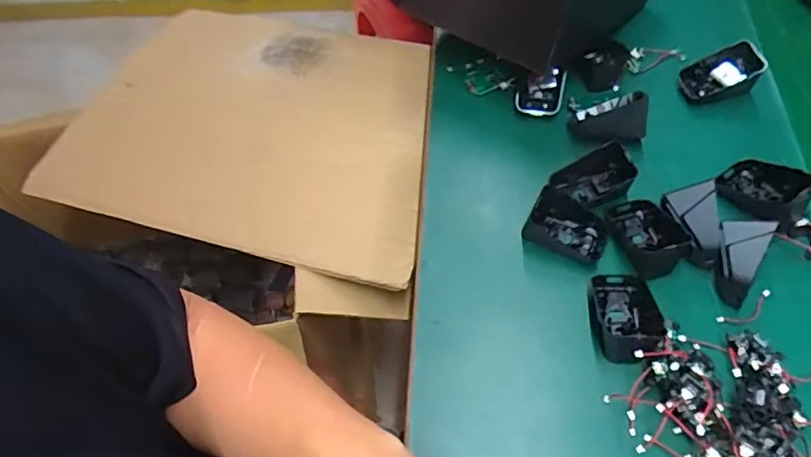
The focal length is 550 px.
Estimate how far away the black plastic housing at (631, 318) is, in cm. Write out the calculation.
Opposite edges: (626, 274), (626, 363)
Real span ≈ 7.0 cm
Span in the image = 363 − 274 = 89 px
Distance = focal length × real span ÷ span in the image = 550 × 7.0 ÷ 89 = 43.3 cm
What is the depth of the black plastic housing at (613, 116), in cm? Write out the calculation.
Opposite edges: (568, 118), (647, 118)
Real span ≈ 7.8 cm
Span in the image = 647 − 568 = 79 px
Distance = focal length × real span ÷ span in the image = 550 × 7.8 ÷ 79 = 54.3 cm
